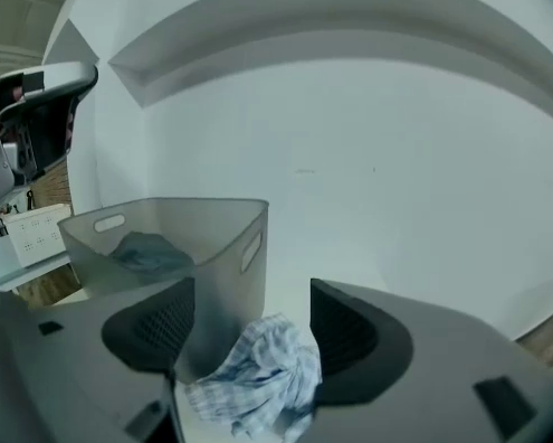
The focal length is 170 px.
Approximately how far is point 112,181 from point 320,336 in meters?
0.643

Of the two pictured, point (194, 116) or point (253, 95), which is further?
point (194, 116)

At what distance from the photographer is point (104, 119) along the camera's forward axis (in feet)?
0.982

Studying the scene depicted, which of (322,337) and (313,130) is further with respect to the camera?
(313,130)

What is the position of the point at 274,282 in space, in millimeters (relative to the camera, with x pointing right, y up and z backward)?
(-4, -189, -517)

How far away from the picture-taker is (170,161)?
0.468 metres

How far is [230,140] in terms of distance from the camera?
16.43 inches

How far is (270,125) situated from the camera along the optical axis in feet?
1.277

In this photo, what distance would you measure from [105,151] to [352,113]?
0.720 m

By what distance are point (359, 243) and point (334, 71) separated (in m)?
0.446

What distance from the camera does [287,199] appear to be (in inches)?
17.24

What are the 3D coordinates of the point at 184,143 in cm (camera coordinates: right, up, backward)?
(-28.4, 24.1, -44.1)

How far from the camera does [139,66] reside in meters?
0.324

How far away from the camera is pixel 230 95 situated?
37.7 centimetres

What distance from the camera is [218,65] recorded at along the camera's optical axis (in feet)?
1.145

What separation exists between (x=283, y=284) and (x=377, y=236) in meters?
0.299

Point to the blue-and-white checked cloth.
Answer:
(263, 380)

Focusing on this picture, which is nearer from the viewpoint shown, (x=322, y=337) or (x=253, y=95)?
(x=322, y=337)
